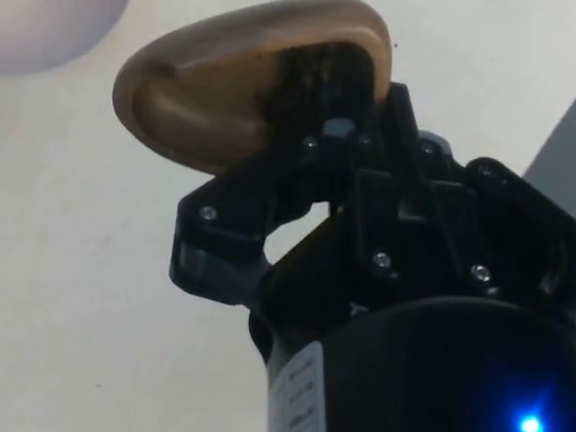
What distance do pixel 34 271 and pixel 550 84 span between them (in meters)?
0.470

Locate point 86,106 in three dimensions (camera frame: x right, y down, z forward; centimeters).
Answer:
(-12.8, -7.0, 43.9)

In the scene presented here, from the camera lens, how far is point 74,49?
365 mm

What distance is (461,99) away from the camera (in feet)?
1.948

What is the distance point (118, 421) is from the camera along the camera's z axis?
2.079 ft

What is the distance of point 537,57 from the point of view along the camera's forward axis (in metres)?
0.605

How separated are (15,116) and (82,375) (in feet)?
0.816

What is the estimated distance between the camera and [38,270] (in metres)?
0.495

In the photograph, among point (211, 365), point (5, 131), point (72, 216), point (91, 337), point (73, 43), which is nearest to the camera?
point (73, 43)

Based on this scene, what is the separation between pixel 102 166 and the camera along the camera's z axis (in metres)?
0.470

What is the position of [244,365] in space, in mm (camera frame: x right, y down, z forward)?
(-42, 145, 673)

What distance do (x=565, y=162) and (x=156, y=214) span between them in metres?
1.099

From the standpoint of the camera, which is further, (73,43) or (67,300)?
(67,300)

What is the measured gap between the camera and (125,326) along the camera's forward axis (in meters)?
0.568

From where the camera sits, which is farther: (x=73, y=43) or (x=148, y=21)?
(x=148, y=21)

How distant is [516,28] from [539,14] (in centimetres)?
2.3

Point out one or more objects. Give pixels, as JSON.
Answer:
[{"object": "cup", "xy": [247, 73]}]

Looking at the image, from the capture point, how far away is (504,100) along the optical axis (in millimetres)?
620
